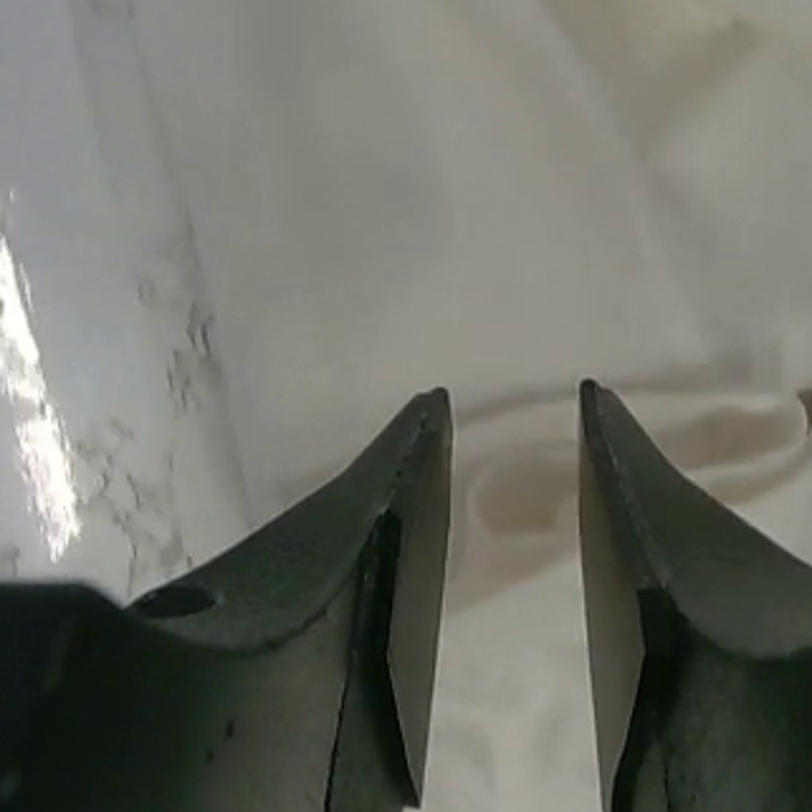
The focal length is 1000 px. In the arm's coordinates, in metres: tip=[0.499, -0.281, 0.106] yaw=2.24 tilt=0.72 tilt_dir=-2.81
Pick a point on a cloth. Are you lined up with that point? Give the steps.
Cloth: pixel (666, 31)
Spot straight below the gripper: (434, 325)
Gap right in the picture ≈ 0.061 m
Gap up in the picture ≈ 0.060 m
Picture right, in the arm's axes = (cos(yaw), sin(yaw)) = (cos(2.24), sin(2.24)) = (-0.620, 0.784)
Picture up, in the arm's axes = (-sin(yaw), cos(yaw)) = (-0.784, -0.620)
Move = gap right × picture right + gap up × picture up = 0.061 × (-0.620, 0.784) + 0.060 × (-0.784, -0.620) = (-0.085, 0.011) m
Goal = tip + move = (0.499, -0.281) + (-0.085, 0.011) = (0.414, -0.270) m
Length of the move = √((-0.085)² + 0.011²) = 0.086 m
Lined up (within 0.02 m)? 0.086 ≥ 0.02, so no
